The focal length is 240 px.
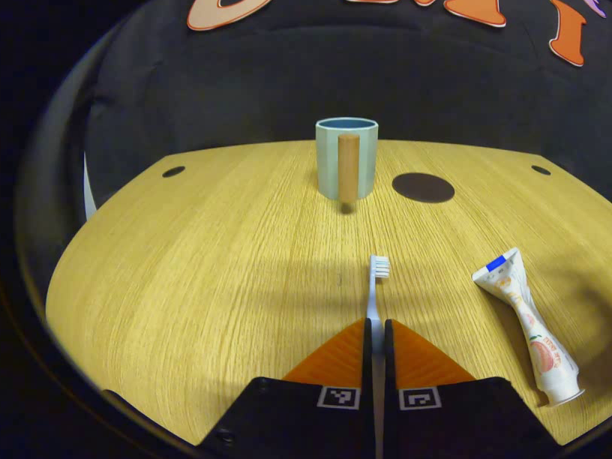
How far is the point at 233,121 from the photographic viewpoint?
0.49 metres

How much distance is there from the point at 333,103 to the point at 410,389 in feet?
1.69

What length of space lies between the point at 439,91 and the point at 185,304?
22.15 inches

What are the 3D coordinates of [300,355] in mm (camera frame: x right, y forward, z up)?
(-9, 135, -90)

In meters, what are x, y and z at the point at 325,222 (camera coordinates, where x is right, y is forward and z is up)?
(0.019, 0.241, 0.008)

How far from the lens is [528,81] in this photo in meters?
0.25

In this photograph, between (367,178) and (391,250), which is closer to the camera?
(391,250)

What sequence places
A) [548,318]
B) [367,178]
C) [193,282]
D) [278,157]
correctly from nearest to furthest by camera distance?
[548,318] → [193,282] → [367,178] → [278,157]

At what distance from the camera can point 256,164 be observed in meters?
0.39

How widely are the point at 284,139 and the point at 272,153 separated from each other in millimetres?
104

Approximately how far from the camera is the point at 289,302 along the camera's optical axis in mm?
170

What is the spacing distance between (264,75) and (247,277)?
459 millimetres

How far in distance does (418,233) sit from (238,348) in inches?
7.52

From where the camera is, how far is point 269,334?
0.15m

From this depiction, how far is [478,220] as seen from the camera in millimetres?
211

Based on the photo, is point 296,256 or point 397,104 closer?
point 296,256

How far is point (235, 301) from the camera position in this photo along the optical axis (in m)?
0.18

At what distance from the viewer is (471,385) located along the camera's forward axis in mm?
52

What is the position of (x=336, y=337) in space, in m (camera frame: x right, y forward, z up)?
(0.013, 0.119, -0.067)

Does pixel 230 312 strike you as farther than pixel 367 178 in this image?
No

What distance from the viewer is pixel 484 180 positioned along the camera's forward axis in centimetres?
27.9

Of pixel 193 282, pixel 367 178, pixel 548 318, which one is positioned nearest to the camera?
pixel 548 318
